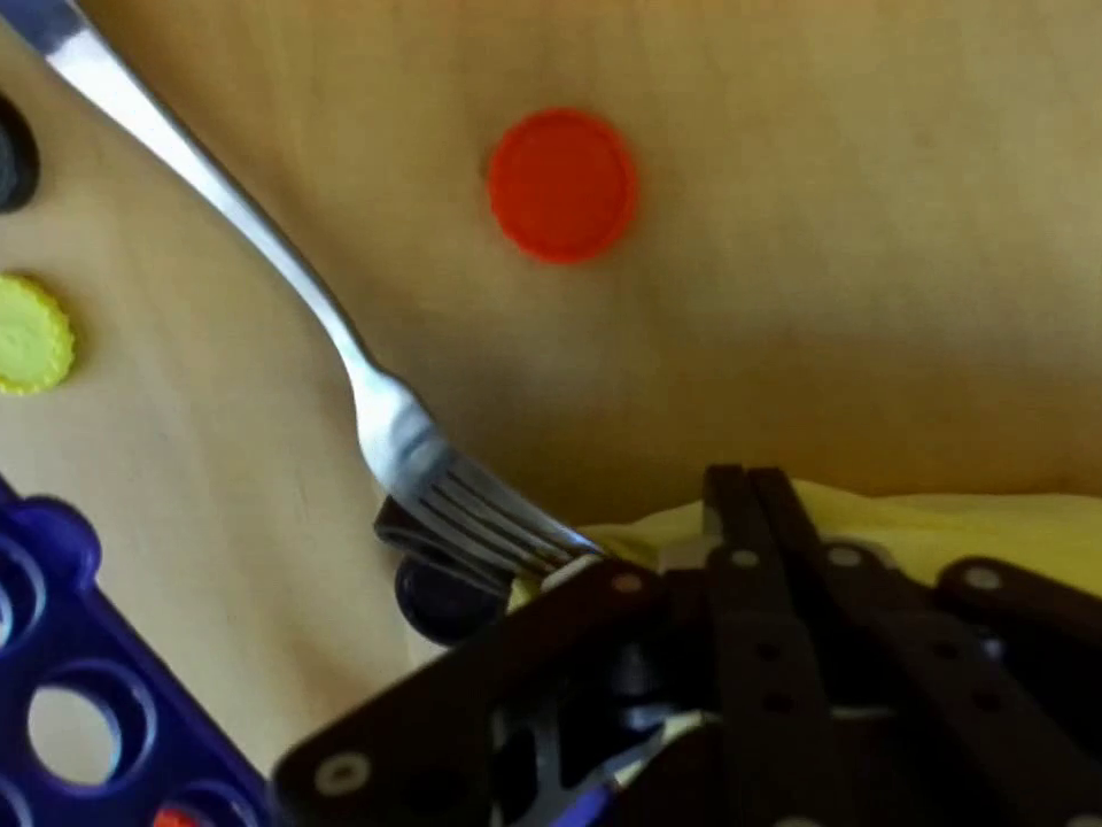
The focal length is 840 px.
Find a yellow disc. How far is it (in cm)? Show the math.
Location: (10, 323)
Opposite edges: (12, 276), (12, 393)
Apparent size = 393 - 276 = 117 px
Real size ≈ 3.2 cm
Distance = focal length × real size / apparent size = 840 × 3.2 / 117 = 23.0 cm
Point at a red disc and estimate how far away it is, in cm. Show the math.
Location: (561, 176)
Opposite edges: (562, 109), (562, 262)
Apparent size = 262 - 109 = 153 px
Real size ≈ 3.1 cm
Distance = focal length × real size / apparent size = 840 × 3.1 / 153 = 17.0 cm
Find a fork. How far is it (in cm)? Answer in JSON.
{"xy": [489, 524], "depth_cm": 19.5}
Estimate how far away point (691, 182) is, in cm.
17.6
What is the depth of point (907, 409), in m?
0.18
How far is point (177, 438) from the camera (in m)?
0.23
